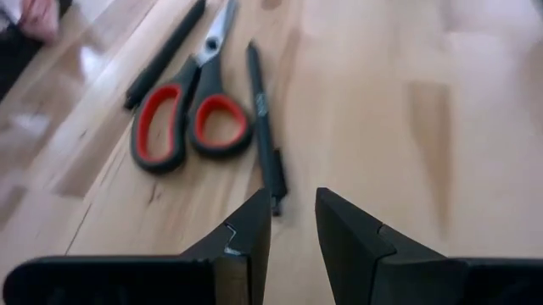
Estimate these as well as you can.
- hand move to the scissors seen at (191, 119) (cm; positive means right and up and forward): (-6.2, 1.7, 7.4)
